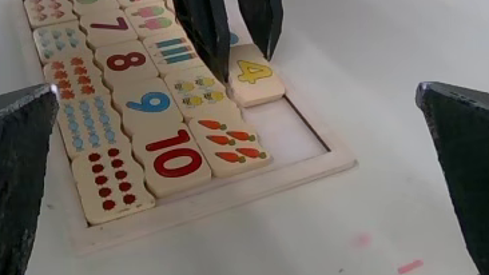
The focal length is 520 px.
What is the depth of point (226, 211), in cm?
21.6
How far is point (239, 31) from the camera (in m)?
0.310
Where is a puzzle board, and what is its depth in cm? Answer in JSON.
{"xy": [159, 150], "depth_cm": 23.6}
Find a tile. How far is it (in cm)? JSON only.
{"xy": [255, 83], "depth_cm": 27.3}
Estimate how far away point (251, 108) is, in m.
0.262
